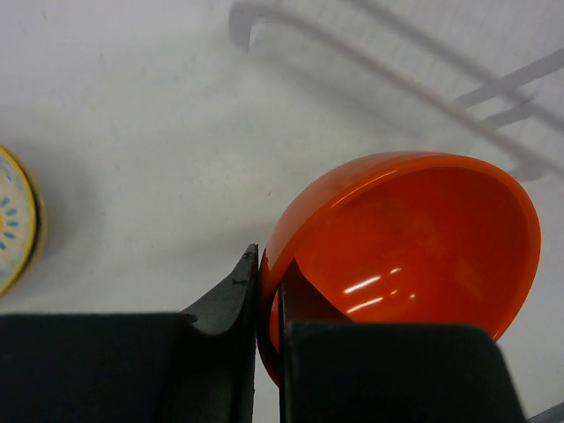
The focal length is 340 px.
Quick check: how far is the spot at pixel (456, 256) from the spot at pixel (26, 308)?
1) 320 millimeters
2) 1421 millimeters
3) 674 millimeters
1) 320 millimeters
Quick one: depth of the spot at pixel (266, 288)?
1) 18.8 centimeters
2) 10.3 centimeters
2) 10.3 centimeters
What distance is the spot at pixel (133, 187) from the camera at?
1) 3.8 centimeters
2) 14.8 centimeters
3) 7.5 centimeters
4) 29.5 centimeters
4) 29.5 centimeters
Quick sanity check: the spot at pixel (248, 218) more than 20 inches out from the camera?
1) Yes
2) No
2) No
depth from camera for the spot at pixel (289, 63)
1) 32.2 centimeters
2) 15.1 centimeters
1) 32.2 centimeters
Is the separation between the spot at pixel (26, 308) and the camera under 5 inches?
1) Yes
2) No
2) No
